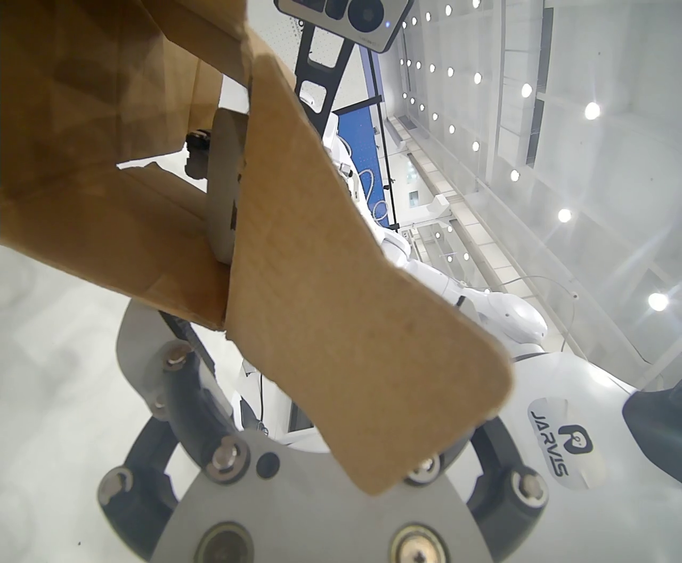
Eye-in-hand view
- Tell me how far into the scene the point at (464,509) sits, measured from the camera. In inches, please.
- around 1.9 in
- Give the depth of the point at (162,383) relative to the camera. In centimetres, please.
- around 7.7 cm
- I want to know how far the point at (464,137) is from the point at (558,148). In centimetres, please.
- around 220.4 cm
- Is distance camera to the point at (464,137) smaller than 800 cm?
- yes
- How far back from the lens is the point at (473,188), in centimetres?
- around 542.8 cm
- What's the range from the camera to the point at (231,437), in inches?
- around 2.4 in
